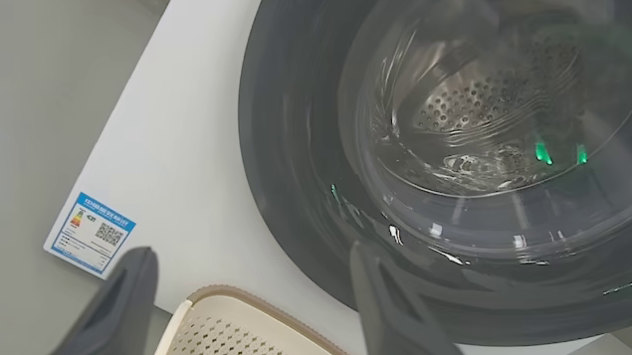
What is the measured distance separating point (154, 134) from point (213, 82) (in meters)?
0.082

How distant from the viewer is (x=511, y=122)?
495 millimetres

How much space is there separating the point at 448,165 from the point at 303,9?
24.7cm

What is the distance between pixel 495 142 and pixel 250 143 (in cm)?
24.8

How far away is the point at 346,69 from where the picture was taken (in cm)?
41.5

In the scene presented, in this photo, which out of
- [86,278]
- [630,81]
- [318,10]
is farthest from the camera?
[86,278]

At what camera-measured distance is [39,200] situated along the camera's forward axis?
610 millimetres

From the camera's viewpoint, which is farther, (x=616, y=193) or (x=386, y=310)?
(x=616, y=193)

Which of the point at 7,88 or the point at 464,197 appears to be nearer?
the point at 464,197

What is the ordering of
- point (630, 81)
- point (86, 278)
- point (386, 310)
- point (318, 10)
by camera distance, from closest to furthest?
1. point (386, 310)
2. point (318, 10)
3. point (630, 81)
4. point (86, 278)

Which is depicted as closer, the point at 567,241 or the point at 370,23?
the point at 370,23

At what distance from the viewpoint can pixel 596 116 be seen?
18.90 inches

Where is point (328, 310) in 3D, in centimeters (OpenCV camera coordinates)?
(1.3, 15.7, 58.6)

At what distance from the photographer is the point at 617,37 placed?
429mm

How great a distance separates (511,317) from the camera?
52.1 cm

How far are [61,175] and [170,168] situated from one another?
279mm

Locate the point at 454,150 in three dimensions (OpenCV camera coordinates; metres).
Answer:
(0.137, -0.027, 0.515)

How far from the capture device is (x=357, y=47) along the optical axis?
404 millimetres

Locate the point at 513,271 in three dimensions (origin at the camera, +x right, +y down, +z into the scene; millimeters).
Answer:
(194, 95, 515)

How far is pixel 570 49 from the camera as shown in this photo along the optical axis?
0.444 meters

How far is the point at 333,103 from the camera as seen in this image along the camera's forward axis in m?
0.428

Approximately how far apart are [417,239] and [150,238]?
281mm

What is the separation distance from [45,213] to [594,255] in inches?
24.43
